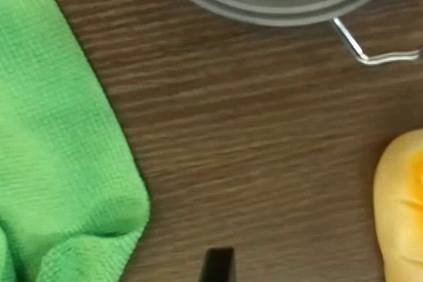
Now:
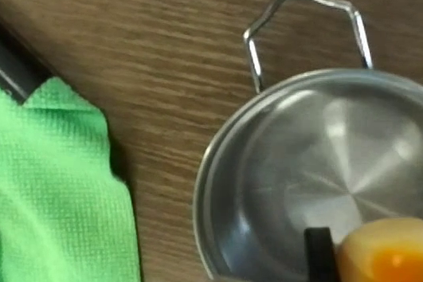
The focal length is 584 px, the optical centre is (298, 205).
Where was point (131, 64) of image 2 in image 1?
out of view
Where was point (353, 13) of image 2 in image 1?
out of view
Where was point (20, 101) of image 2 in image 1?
out of view
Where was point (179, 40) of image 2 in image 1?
out of view
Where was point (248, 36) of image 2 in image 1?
out of view
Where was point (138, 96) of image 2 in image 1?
out of view
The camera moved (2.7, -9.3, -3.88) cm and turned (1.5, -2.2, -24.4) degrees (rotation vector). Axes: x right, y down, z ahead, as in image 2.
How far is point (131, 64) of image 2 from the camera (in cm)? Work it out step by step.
Same point in image 1: out of view, so can't triangulate
Estimated depth ≈ 21.5 cm
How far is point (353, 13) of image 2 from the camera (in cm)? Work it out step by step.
Same point in image 1: out of view, so can't triangulate
Estimated depth ≈ 19.5 cm
